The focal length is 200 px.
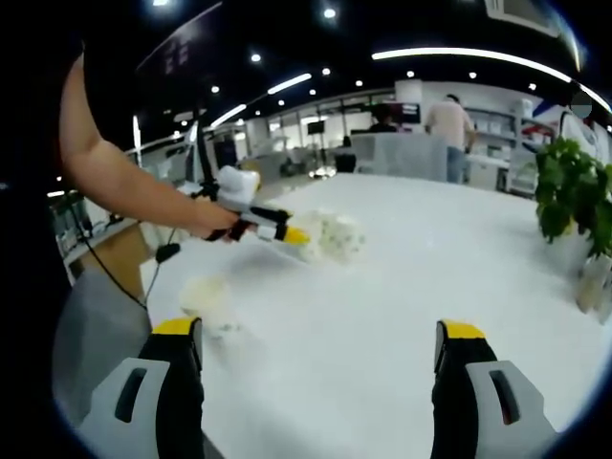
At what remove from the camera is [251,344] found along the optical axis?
0.767 feet

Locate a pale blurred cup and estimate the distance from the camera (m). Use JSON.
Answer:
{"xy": [204, 295], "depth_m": 0.209}

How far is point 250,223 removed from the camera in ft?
1.086

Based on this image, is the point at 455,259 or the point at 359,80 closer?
the point at 455,259

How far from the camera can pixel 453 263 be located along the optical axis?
12.72 inches

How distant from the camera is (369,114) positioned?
4838 mm

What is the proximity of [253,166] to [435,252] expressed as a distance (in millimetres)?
5303

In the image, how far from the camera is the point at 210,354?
0.215 metres

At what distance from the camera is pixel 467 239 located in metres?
0.387

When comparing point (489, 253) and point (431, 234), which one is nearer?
point (489, 253)

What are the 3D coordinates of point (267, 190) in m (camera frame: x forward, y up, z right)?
(4.538, 0.962, -1.125)

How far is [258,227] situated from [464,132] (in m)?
2.508

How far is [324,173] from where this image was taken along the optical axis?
5.109 m

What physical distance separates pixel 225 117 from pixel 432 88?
5.776m

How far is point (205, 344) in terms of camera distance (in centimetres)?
22.9

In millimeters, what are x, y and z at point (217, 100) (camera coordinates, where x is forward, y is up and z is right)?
(4091, 3517, -2628)

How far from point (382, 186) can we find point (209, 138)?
19.964ft

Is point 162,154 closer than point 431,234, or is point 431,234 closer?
point 431,234
